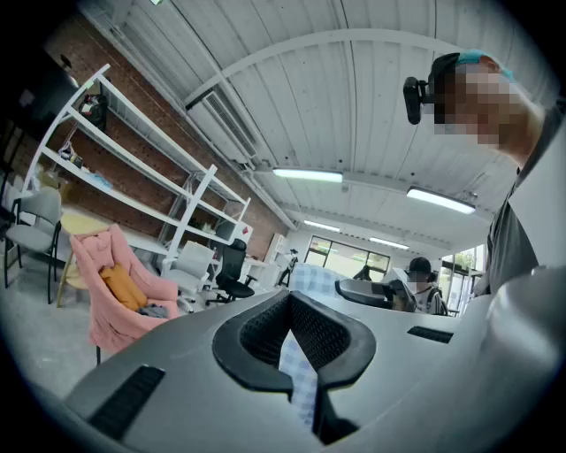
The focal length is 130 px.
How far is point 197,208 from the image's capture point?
2384 millimetres

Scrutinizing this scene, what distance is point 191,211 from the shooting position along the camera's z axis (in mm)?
1723

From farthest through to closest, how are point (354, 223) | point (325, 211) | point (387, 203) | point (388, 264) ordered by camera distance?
point (388, 264)
point (325, 211)
point (354, 223)
point (387, 203)

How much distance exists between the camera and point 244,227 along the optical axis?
2.912 metres

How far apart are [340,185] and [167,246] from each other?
3.389 metres

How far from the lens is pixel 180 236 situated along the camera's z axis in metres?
1.655

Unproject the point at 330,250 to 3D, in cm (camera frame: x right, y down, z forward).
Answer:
(196.5, 107.3, 579.9)

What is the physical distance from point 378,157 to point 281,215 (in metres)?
3.742

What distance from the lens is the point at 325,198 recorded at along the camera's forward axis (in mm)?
3497

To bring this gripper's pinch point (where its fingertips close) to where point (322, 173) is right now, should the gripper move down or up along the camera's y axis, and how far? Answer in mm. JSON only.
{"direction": "up", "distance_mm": 899}

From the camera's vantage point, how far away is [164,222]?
183.8cm

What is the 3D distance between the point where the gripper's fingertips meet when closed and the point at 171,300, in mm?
1340

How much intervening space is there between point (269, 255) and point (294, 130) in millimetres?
4347

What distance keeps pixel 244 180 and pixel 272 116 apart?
1928mm

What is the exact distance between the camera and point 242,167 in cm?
294.0

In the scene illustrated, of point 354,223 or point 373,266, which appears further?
point 373,266

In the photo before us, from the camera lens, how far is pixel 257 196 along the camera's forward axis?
4047mm

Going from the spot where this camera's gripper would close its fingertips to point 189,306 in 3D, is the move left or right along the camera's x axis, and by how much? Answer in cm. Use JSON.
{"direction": "left", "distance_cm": 128.8}

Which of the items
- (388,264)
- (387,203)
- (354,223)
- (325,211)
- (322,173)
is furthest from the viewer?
(388,264)

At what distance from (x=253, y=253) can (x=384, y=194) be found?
13.511 feet

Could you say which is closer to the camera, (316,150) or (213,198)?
(316,150)

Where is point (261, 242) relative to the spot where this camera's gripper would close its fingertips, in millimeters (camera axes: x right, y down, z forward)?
(-924, 528, 4695)

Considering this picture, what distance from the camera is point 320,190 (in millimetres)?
3215

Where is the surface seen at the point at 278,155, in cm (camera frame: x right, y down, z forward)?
(-16.8, -144.5, 250.4)

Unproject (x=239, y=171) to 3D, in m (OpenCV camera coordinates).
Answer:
(-1.121, -1.326, 2.948)

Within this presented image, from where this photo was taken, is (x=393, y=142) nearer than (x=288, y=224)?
Yes

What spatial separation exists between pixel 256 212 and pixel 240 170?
4.906 feet
